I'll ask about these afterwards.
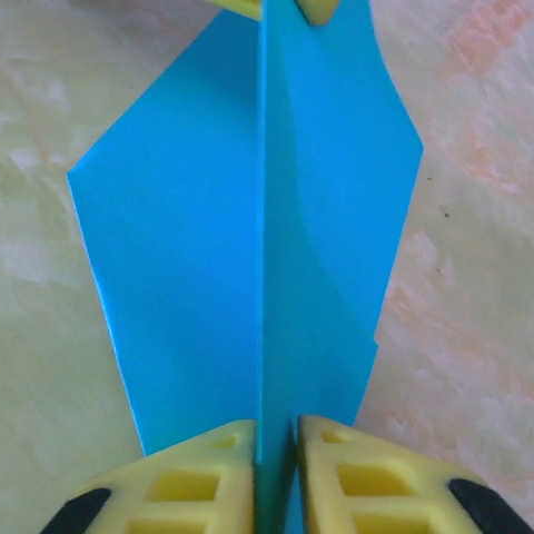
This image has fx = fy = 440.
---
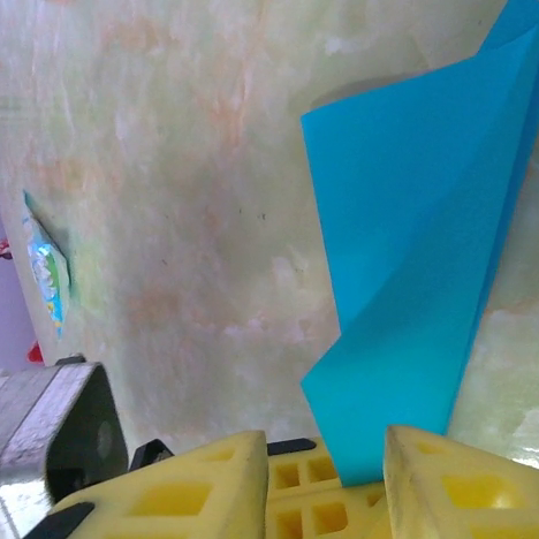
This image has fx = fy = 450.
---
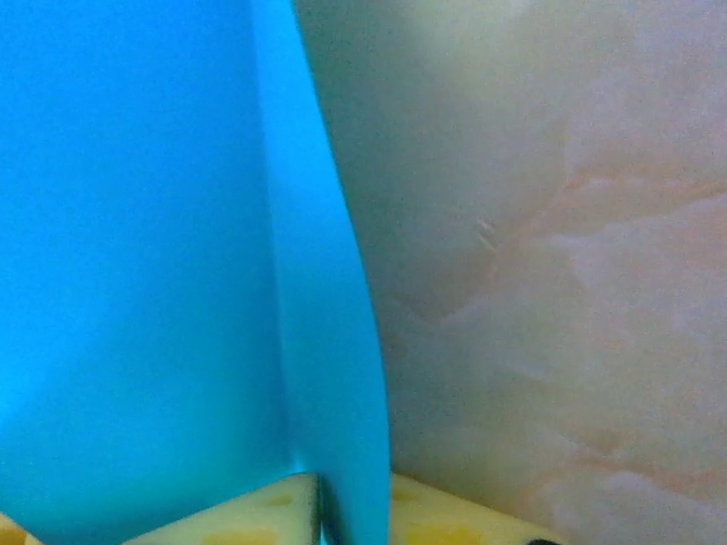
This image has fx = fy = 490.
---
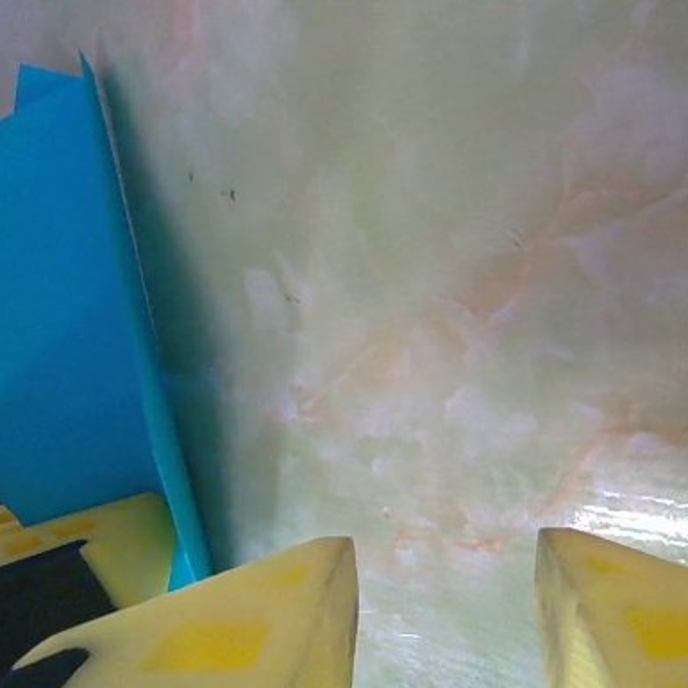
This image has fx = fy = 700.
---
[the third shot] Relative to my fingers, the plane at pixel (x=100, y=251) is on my left.
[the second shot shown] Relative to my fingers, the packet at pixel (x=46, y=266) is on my left.
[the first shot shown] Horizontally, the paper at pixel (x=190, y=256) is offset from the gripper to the left.
